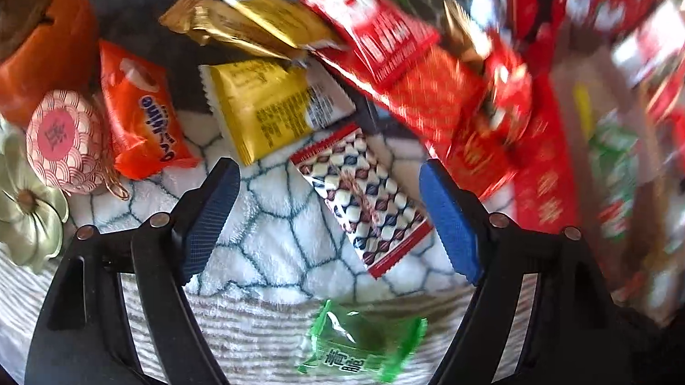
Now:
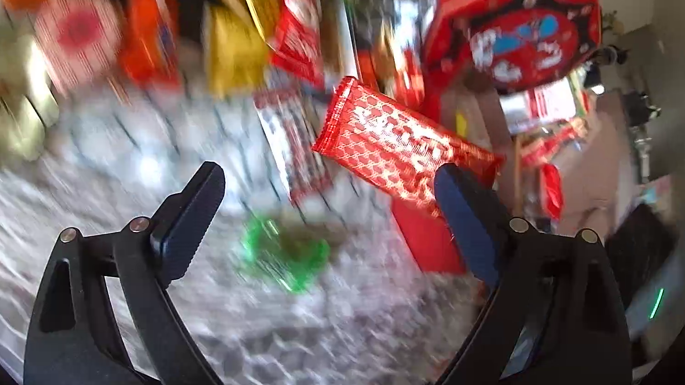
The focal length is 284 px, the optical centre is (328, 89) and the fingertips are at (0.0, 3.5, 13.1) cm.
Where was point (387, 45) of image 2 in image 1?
[459, 27]
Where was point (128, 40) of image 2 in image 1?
[111, 132]
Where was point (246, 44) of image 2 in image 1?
[264, 88]
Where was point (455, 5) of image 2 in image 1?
out of view
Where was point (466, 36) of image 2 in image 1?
out of view
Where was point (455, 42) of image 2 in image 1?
out of view
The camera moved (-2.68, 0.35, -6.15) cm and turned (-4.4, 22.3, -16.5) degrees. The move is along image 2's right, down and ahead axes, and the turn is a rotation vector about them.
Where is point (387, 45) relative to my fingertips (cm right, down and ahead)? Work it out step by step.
Match in image 1: (459, 27)
Lens distortion: too large to triangulate
Depth by eye: about 23.0 cm
Right of the camera = (x - centre x) * depth / focal length = (387 - 328) * 23.0 / 284 = 4.8 cm
Down from the camera = (y - centre y) * depth / focal length = (45 - 89) * 23.0 / 284 = -3.6 cm
Offset = (right, down, depth) - fingertips = (4.8, -3.6, 23.0) - (0.0, 3.5, 13.1) = (4.8, -7.1, 9.9) cm
Between the fingers? no
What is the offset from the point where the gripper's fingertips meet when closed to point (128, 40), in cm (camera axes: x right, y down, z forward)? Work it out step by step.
Match in image 1: (111, 132)
Lens distortion: too large to triangulate
Depth by eye: about 11.2 cm
Right of the camera: about -9.7 cm
Down from the camera: about -2.4 cm
Offset = (right, down, depth) - fingertips = (-9.7, -2.4, 11.2) - (0.0, 3.5, 13.1) = (-9.7, -5.9, -1.9) cm
Between the fingers? no
